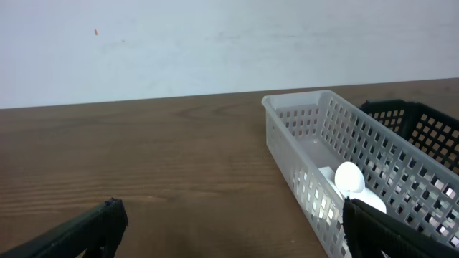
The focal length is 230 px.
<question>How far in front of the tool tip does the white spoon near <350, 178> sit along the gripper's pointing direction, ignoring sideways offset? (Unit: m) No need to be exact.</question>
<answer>Around 0.17 metres forward.</answer>
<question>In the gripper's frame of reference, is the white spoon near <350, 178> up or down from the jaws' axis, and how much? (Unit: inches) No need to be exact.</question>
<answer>The up/down offset of the white spoon near <350, 178> from the tool axis, in the gripper's own frame, is 5 inches down.</answer>
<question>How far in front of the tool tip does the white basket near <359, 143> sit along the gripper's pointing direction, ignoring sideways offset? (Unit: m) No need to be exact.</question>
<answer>Around 0.22 metres forward.</answer>
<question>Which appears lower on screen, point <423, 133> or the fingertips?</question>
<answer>The fingertips are lower in the shot.</answer>
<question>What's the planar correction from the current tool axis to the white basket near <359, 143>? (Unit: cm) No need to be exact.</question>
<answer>You'd move 18 centimetres to the right and 9 centimetres down.</answer>
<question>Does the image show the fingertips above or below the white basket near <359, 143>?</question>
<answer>The fingertips appear below the white basket near <359, 143> in the image.</answer>
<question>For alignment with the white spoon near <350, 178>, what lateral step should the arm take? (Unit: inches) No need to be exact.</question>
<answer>Roughly 6 inches to the right.</answer>
